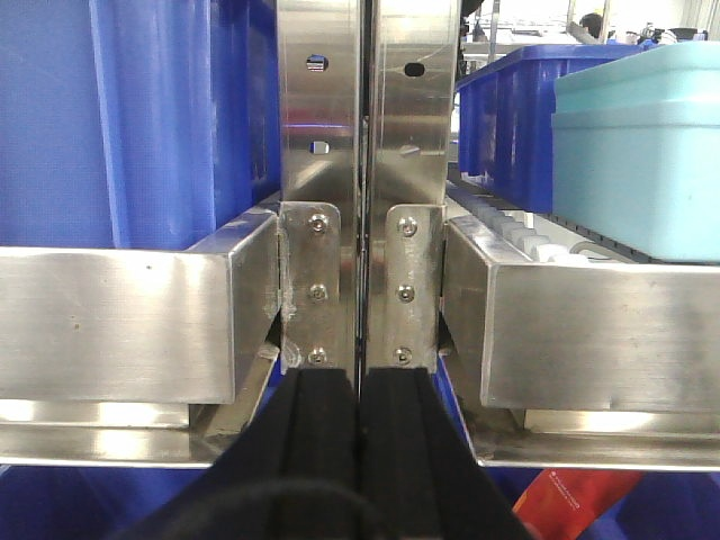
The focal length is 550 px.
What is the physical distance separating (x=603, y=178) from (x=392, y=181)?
0.589ft

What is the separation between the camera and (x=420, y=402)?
0.09 metres

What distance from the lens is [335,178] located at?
34.2 centimetres

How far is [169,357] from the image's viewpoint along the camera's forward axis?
236mm

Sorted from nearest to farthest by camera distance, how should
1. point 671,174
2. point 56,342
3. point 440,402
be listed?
point 440,402
point 56,342
point 671,174

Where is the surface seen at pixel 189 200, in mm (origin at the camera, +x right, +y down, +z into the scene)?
(-83, -23, 292)

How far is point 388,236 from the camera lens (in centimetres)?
35.5

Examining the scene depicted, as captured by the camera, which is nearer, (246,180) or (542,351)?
(542,351)

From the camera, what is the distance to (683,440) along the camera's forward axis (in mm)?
296

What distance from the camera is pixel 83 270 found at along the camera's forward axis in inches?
9.11

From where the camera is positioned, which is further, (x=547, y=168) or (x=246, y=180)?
(x=547, y=168)

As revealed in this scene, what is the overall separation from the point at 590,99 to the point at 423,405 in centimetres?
41.8

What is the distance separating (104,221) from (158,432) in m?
0.11

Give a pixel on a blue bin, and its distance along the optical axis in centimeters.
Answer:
(145, 114), 26.4 centimeters

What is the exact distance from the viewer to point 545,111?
0.56 m

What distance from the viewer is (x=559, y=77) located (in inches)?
21.79

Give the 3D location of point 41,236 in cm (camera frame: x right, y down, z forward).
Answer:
(-15.1, -0.4, 27.6)

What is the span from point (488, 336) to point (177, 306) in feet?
0.45
